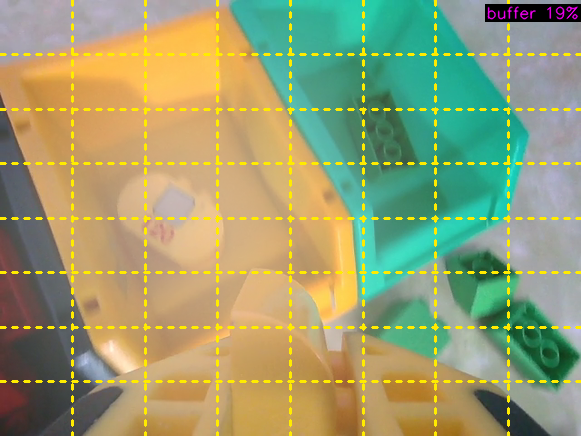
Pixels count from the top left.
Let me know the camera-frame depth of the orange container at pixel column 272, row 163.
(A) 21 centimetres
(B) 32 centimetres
A
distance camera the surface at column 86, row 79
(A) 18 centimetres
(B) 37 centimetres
A
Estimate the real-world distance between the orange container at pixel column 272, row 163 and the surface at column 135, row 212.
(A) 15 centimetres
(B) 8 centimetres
B
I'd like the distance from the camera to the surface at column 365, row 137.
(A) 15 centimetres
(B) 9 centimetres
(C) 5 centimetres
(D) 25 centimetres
D
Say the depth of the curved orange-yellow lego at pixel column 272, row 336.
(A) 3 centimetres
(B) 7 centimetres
B
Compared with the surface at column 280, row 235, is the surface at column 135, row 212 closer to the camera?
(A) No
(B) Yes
B
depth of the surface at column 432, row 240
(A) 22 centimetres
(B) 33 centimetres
A
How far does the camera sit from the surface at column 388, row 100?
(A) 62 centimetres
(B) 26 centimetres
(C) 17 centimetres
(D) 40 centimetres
B
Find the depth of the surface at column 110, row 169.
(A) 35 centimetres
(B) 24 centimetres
B
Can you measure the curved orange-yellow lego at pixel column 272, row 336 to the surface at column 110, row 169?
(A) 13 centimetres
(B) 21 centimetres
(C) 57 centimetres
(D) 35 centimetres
B
